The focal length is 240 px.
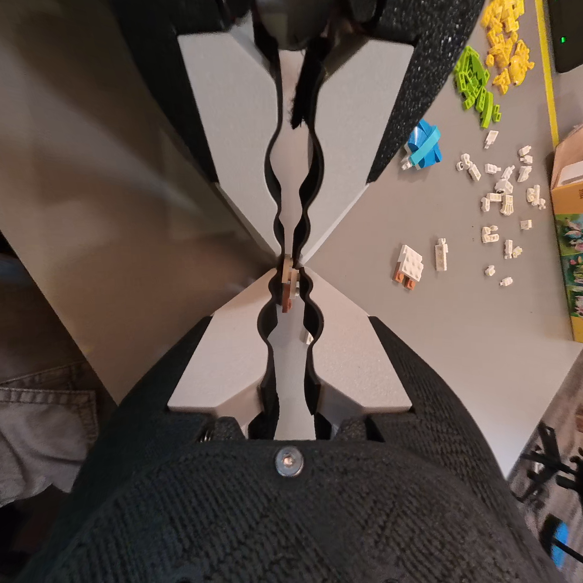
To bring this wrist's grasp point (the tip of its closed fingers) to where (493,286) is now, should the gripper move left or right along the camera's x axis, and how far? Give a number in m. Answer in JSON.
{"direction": "right", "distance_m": 0.235}

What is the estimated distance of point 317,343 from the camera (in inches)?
3.29

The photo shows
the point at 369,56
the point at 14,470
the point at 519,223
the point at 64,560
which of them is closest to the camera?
the point at 64,560

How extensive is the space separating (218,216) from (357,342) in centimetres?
10.3

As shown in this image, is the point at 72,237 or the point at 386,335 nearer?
the point at 386,335

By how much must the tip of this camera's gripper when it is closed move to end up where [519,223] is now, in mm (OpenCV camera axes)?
(289, -72, 156)

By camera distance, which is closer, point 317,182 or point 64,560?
point 64,560

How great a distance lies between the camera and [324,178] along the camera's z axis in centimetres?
9.4

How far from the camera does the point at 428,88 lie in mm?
73

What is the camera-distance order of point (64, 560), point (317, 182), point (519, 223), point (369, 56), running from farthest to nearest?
point (519, 223), point (317, 182), point (369, 56), point (64, 560)

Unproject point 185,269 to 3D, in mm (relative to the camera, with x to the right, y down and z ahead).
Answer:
(-57, -12, 131)

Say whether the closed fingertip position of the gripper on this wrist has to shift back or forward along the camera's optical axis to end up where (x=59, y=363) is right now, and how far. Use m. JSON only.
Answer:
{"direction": "forward", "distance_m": 0.019}

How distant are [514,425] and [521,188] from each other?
303mm

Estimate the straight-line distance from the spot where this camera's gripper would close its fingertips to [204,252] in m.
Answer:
0.052

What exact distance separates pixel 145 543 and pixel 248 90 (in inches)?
4.19

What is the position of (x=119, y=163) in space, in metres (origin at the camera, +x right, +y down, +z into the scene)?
(-0.082, -0.061, 0.116)

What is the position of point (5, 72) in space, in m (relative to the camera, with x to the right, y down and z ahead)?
(-0.114, -0.088, 0.098)

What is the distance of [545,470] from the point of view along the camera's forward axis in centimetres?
173.1

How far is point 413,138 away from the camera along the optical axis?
196 millimetres

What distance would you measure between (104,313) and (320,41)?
13.8cm

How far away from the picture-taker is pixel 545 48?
0.329 meters

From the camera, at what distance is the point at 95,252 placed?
113 mm

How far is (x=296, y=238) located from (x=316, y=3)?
80 mm

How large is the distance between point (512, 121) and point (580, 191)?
0.143 m

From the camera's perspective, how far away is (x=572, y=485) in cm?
153.1

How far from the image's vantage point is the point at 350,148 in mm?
86

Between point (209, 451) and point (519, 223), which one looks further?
point (519, 223)
